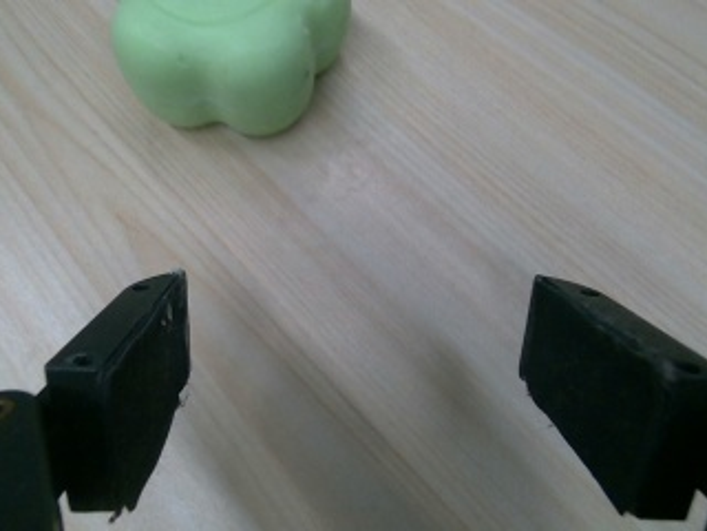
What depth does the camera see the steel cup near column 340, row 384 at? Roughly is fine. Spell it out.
steel cup not found
depth of pixel column 14, row 282
Roughly is fine. Spell it out.
twelve centimetres
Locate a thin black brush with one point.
not in this picture
Is pixel column 467, row 206 nearer than 30 centimetres to the camera or not?
yes
Find the soap and give the pixel.
column 230, row 54
